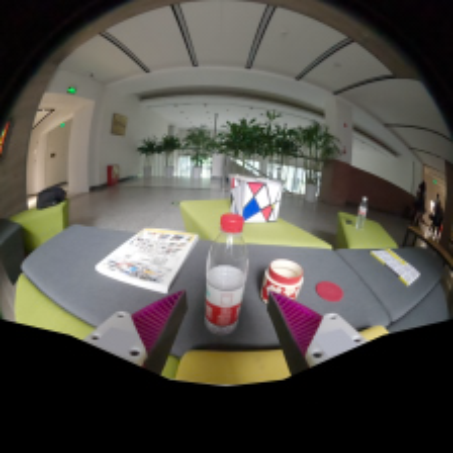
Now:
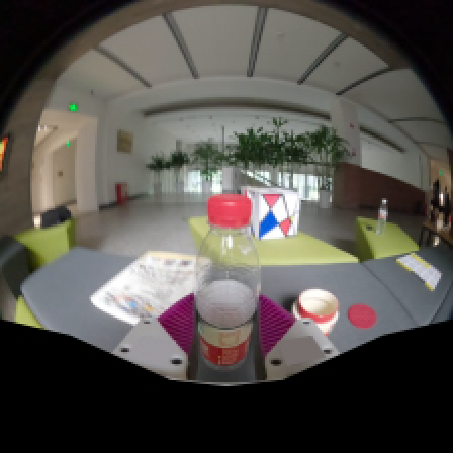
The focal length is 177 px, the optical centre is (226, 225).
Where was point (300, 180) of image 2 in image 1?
[288, 173]
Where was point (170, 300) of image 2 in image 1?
[166, 265]
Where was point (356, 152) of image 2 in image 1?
[347, 151]
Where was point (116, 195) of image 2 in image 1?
[107, 177]
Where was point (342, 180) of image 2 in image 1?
[330, 176]
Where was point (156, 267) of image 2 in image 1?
[152, 240]
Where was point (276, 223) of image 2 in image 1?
[258, 209]
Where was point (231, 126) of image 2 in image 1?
[225, 115]
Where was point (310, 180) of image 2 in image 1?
[298, 174]
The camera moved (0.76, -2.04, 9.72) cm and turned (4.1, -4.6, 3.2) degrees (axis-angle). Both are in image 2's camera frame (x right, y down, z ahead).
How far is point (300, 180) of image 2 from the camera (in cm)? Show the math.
Match in image 1: (288, 173)
Lens distortion: too large to triangulate
Depth by eye ≈ 488.1 cm
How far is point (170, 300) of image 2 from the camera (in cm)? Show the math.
Match in image 1: (166, 265)
Lens distortion: too large to triangulate
Depth by eye ≈ 37.3 cm
